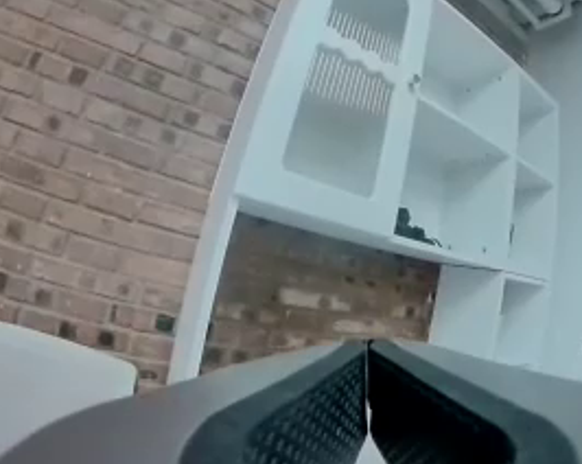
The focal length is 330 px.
**Question:** What distance is there between the spot at x=478, y=110 and the spot at x=425, y=171 (inches)? Roughly is fine. Reply in plain English.
**Answer:** Measured in 3D, the distance from the spot at x=478, y=110 to the spot at x=425, y=171 is 11in.

**Question:** What's the z-distance of the spot at x=287, y=344 from the camera (inches)? Roughly is fine. Reply in plain English.
**Answer:** The spot at x=287, y=344 appears at a camera distance of 34in.

**Question:** From the camera's point of view, is the spot at x=425, y=171 more than 80in away? Return a boolean.
**Answer:** false

**Question:** Could you estimate how far the spot at x=478, y=110 is from the camera (inches)? Roughly is fine. Reply in plain English.
**Answer:** The spot at x=478, y=110 sits 36in from the camera.

**Question:** Please compare the spot at x=502, y=25 and the spot at x=556, y=110 and say which is nearer to the camera. Reply in plain English.
**Answer:** Depth-wise, of the spot at x=502, y=25 and the spot at x=556, y=110, the nearer is the spot at x=556, y=110.

**Question:** whats closer to the camera the spot at x=346, y=244 or the spot at x=167, y=202
Reply in plain English.
**Answer:** Checking the spot at x=346, y=244 against the spot at x=167, y=202, the one with less depth is the spot at x=167, y=202.

